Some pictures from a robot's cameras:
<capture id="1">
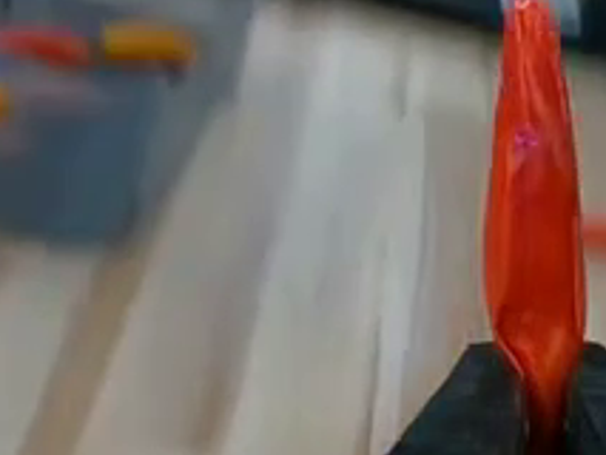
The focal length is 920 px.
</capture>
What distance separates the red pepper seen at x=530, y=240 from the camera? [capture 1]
roughly 3.9 inches
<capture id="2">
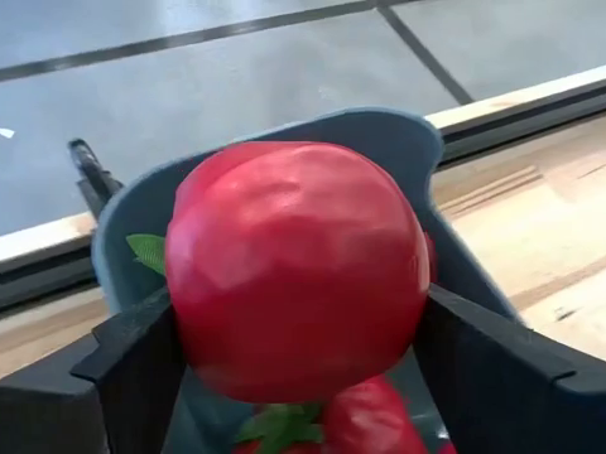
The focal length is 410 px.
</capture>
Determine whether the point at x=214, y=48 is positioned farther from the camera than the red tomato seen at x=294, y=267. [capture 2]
yep
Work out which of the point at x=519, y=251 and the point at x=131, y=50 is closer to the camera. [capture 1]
the point at x=519, y=251
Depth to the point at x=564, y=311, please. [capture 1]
roughly 3.8 inches
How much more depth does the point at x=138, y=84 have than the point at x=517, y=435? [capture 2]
roughly 54.7 inches
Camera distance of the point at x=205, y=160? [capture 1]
roughly 16.3 inches
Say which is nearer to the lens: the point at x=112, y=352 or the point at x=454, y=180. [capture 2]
the point at x=112, y=352
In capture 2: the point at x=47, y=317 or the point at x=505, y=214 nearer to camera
the point at x=47, y=317
